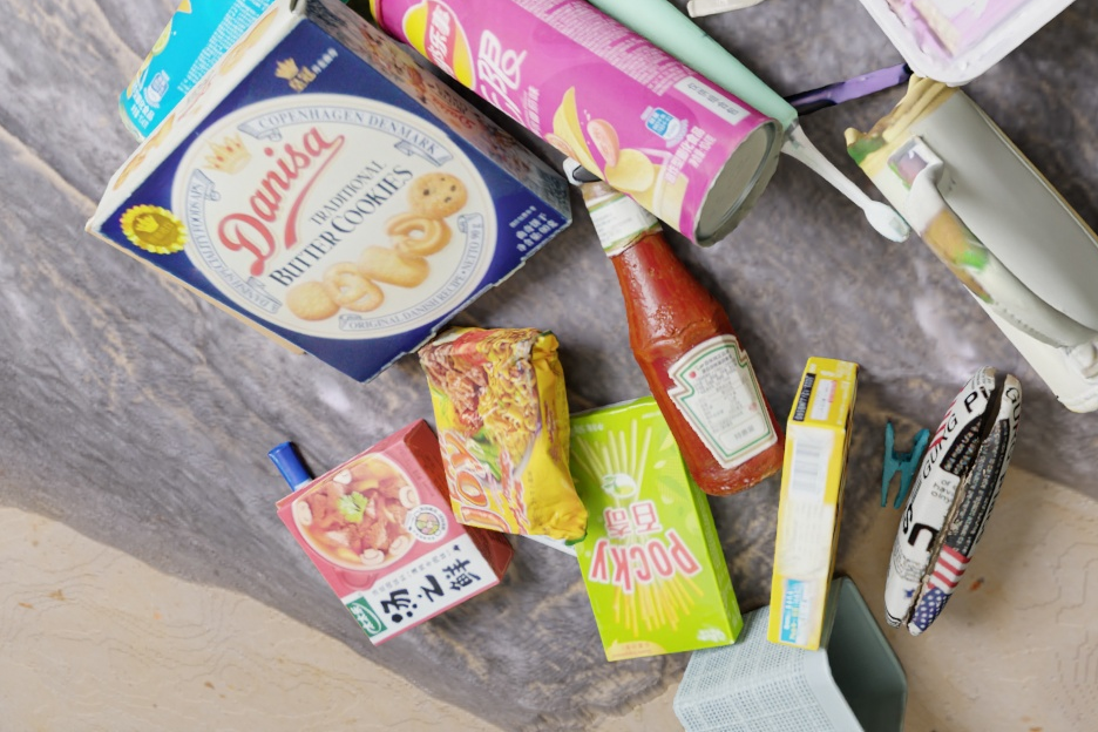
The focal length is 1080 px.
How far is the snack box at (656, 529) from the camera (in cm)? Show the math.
Opposite edges: (606, 407), (678, 653)
Real size ≈ 15.7 cm
Size in pixels = √((678 - 606)² + (653 - 407)²) = 256 px
Depth = focal length · real size / size in pixels = 1080 · 15.7 / 256 = 66.2 cm
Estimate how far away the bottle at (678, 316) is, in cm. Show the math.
Opposite edges: (590, 178), (742, 491)
Real size ≈ 19.4 cm
Size in pixels = √((742 - 590)² + (491 - 178)²) = 348 px
Depth = focal length · real size / size in pixels = 1080 · 19.4 / 348 = 60.2 cm
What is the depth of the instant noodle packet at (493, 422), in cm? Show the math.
Opposite edges: (485, 328), (519, 534)
Real size ≈ 12.4 cm
Size in pixels = √((519 - 485)² + (534 - 328)²) = 209 px
Depth = focal length · real size / size in pixels = 1080 · 12.4 / 209 = 64.1 cm
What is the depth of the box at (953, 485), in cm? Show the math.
Opposite edges: (1002, 374), (898, 626)
Real size ≈ 15.1 cm
Size in pixels = √((1002 - 898)² + (626 - 374)²) = 273 px
Depth = focal length · real size / size in pixels = 1080 · 15.1 / 273 = 59.7 cm
